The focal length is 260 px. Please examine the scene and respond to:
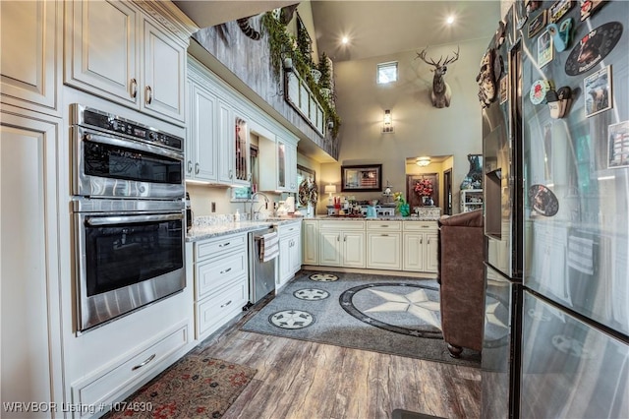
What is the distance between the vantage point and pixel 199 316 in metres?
1.98

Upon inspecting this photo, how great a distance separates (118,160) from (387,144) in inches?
234

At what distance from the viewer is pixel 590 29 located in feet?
2.15

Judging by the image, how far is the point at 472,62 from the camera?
5.95m

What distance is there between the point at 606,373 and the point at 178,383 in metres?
1.96

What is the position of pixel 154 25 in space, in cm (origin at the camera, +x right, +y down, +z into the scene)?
(-100, -115, 161)

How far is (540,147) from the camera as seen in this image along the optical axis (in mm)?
852

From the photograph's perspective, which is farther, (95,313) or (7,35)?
(95,313)

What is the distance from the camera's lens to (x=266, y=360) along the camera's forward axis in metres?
1.85

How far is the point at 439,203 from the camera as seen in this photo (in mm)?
6883

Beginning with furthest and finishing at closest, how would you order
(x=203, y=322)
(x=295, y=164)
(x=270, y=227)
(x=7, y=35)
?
(x=295, y=164) > (x=270, y=227) > (x=203, y=322) > (x=7, y=35)

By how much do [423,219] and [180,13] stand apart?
366 cm

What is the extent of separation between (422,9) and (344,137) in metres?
3.19

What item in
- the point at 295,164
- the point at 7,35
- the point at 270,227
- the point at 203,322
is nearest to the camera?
the point at 7,35

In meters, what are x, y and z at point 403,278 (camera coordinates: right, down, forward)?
(1.36, 1.06, 3.94)

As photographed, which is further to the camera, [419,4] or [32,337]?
[419,4]

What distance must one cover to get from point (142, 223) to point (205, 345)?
3.75 ft

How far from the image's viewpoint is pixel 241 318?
8.35ft

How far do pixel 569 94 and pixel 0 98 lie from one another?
191 centimetres

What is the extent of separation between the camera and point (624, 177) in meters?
0.58

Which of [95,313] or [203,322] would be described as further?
[203,322]

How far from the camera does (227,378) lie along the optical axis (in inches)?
64.9

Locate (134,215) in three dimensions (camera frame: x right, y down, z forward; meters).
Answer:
(-1.01, 0.04, 1.45)
